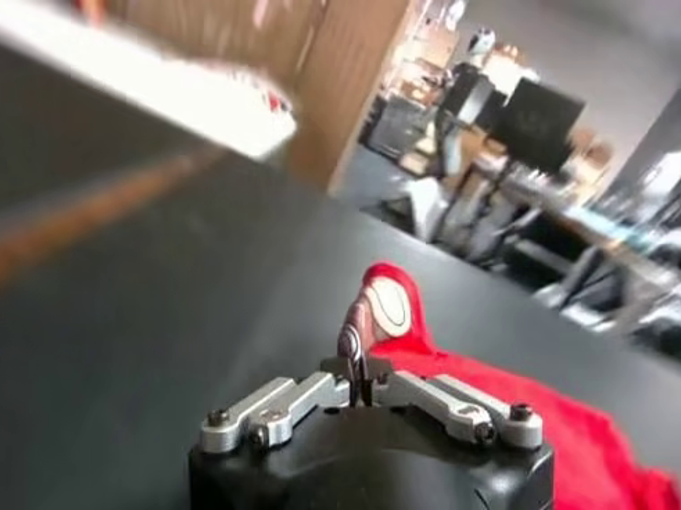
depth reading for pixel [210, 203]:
43 cm.
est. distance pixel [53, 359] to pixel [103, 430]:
5 cm.
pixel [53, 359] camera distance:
21 cm.
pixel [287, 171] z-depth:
121 cm.
